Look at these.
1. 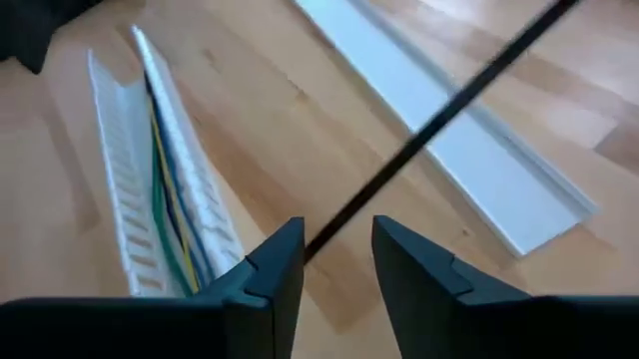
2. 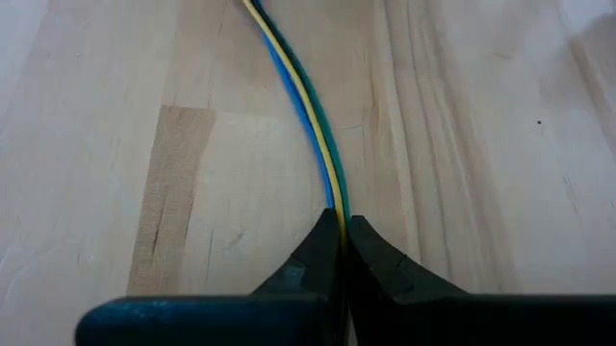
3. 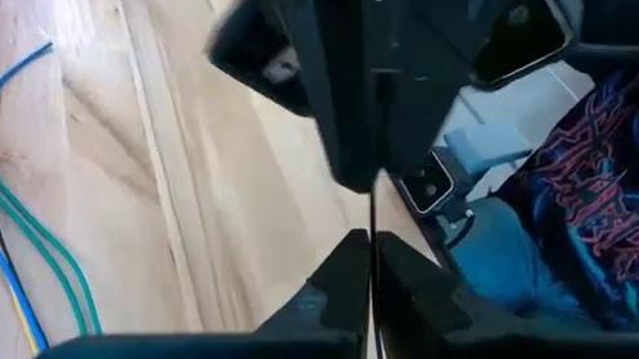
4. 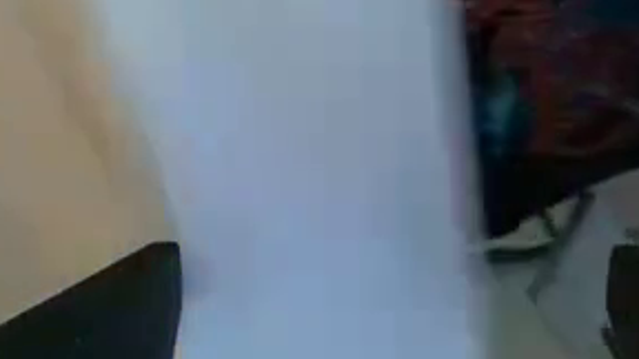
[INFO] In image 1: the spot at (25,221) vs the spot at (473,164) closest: The spot at (473,164)
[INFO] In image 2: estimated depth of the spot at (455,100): 117 millimeters
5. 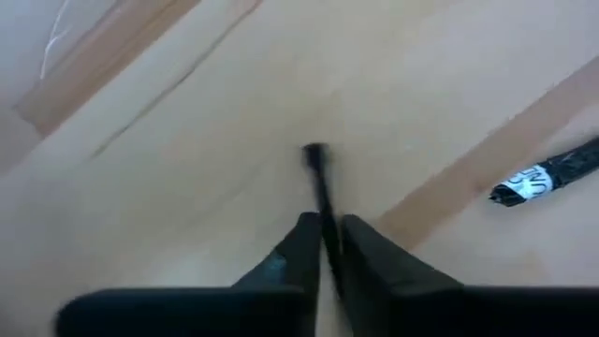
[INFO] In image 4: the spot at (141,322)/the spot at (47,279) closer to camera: The spot at (141,322)
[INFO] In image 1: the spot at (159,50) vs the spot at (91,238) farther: The spot at (159,50)
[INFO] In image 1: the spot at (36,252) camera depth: 239 millimeters
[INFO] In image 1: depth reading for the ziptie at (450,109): 227 millimeters
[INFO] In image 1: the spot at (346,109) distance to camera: 245 millimeters
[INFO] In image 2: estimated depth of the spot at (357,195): 100 millimeters
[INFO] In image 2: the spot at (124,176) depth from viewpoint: 92 millimeters
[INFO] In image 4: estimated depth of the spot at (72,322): 78 millimeters
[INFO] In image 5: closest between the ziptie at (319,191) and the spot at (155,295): The spot at (155,295)
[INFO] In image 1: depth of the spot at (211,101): 277 millimeters
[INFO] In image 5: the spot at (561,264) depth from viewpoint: 110 millimeters
